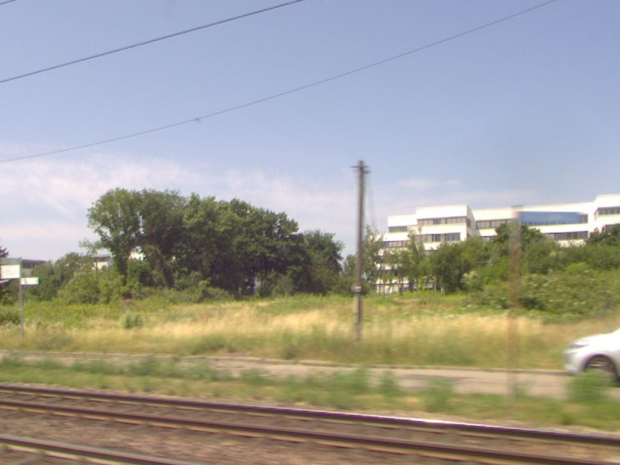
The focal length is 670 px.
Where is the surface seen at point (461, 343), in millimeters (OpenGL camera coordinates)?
(4021, -2880, -18533)

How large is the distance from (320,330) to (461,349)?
14.5 ft

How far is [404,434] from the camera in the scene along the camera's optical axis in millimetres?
8907

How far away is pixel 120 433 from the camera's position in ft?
27.8

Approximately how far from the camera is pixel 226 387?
12.2 metres

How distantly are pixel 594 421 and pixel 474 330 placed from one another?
10127 mm

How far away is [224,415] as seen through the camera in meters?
10.3

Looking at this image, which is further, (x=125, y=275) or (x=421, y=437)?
(x=125, y=275)

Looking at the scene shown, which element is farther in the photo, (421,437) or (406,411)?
(406,411)

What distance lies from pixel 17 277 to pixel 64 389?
1448 cm

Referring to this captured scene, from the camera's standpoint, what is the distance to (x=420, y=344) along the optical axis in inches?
735

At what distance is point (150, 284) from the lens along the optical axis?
7291 centimetres

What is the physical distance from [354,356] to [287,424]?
8.94 m

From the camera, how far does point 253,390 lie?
11593 mm

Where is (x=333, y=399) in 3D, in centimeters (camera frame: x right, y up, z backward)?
(37, -257, -1072)

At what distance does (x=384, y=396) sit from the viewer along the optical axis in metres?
11.1

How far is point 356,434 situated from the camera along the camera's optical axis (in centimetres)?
897

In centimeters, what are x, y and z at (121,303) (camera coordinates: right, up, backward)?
(-1657, -596, -5764)

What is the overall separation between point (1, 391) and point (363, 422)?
7.85 m

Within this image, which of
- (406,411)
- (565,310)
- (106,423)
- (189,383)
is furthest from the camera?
(565,310)

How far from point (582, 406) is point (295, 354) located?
1044 cm

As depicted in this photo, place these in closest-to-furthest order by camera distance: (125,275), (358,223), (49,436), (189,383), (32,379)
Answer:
(49,436) < (189,383) < (32,379) < (358,223) < (125,275)
